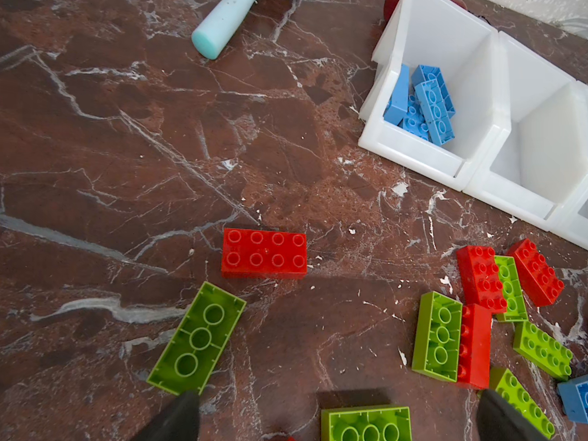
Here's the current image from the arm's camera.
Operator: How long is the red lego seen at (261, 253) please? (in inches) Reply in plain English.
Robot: Physically, the red lego seen at (261, 253) is about 2.4 in in length.
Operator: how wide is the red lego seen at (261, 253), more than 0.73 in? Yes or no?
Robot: yes
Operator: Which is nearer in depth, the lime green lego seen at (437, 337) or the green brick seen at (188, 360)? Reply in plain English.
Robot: Looking at the lime green lego seen at (437, 337) and the green brick seen at (188, 360), what sits nearer the lens is the green brick.
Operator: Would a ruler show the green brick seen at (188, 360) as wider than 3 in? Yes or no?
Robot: no
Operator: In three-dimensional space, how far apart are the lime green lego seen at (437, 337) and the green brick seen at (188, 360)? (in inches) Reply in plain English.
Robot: The distance separating the lime green lego seen at (437, 337) and the green brick seen at (188, 360) is roughly 7.5 in.
